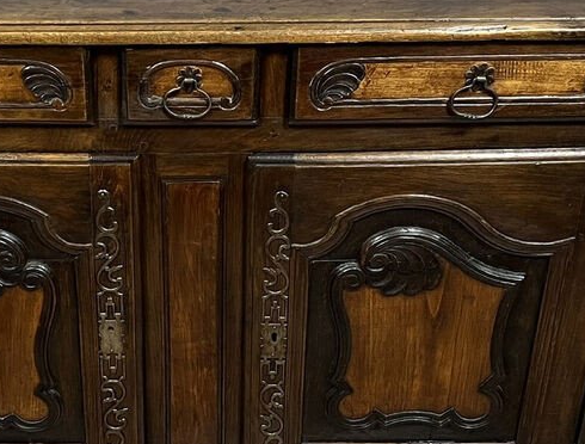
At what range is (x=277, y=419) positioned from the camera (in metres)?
1.30

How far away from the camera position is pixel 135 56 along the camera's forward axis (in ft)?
3.39

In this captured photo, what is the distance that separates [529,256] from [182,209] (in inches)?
15.2

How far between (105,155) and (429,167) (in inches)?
13.3

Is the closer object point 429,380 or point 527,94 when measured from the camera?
point 527,94

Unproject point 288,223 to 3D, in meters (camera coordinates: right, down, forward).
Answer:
(0.00, 0.00, 1.15)

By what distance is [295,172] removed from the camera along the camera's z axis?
1.12 m

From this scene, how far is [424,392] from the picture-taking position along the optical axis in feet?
4.26

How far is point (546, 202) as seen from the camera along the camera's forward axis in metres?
1.16

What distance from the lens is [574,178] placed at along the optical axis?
115cm

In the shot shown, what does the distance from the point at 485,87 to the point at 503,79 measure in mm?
19

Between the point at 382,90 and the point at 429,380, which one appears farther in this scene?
the point at 429,380

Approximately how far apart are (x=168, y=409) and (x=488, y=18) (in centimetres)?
60

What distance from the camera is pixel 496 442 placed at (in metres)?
1.35

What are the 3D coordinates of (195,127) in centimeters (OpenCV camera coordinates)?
(-10, -10, 109)

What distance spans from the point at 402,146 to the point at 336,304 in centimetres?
21

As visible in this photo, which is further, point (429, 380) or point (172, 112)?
point (429, 380)

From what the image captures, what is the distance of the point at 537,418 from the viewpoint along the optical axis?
1.33 metres

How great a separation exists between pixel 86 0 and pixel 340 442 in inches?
24.7

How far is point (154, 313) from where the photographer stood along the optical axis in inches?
47.8

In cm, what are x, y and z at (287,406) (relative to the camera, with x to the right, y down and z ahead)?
(-1, 22, 129)
